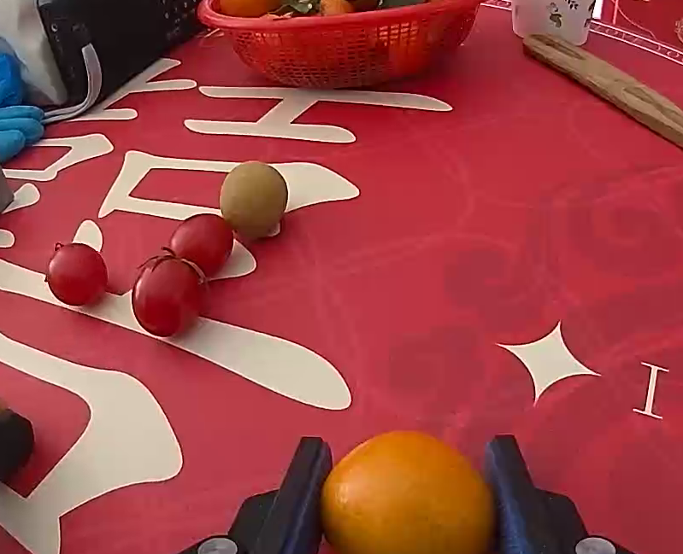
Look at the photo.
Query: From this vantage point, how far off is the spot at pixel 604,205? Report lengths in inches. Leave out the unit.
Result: 7.3
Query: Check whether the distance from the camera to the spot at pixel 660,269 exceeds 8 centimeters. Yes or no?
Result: Yes
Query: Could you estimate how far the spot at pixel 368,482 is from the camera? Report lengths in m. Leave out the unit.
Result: 0.094
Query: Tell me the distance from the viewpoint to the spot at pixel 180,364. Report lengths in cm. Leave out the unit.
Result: 15.7
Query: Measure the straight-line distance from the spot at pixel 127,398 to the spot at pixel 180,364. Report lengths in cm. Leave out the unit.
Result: 2.0
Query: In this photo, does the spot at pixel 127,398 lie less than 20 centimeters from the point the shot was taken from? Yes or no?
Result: Yes
